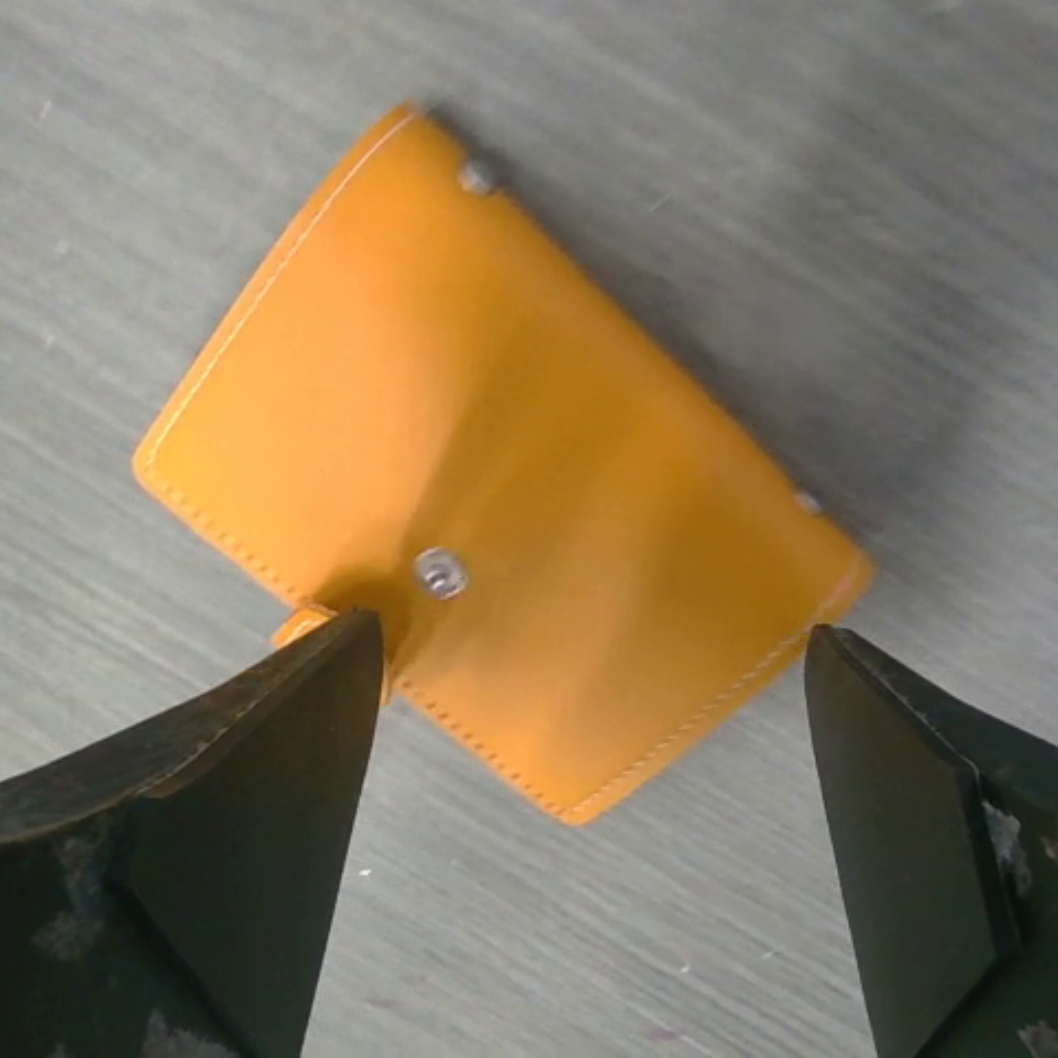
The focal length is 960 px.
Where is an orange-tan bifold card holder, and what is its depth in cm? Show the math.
Position in the image: (437, 446)
Edges: (255, 276), (704, 731)
Size in pixels = √((704 − 255)² + (731 − 276)²) = 639 px
True size ≈ 10.4 cm
Distance from the camera = focal length × true size ÷ size in pixels = 960 × 10.4 ÷ 639 = 15.6 cm
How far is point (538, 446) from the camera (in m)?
0.15
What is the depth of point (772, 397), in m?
0.16
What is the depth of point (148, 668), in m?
0.21
